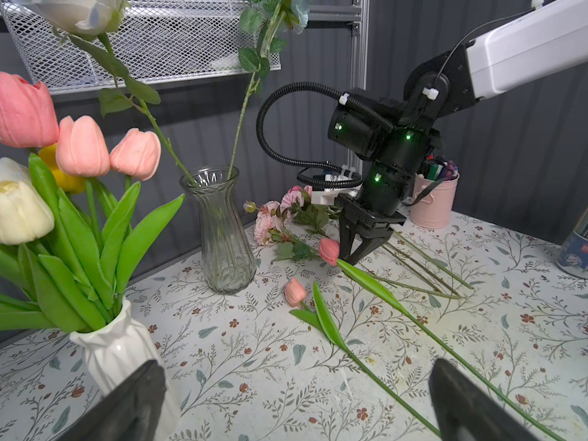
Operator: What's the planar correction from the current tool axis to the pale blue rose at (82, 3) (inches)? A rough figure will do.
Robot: Shift 6 inches left and 5 inches up.
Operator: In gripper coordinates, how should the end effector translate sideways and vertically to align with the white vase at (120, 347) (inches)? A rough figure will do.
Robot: Go 6 inches left and 5 inches down.
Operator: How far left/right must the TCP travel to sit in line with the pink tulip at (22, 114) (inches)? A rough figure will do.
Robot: Maybe 7 inches left.
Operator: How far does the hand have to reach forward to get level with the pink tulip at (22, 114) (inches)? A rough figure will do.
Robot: Looks like 5 inches.
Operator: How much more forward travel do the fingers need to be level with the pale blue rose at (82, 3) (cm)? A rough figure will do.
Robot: About 17 centimeters.
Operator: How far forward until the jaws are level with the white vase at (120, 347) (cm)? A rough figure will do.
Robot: About 12 centimeters along the axis.
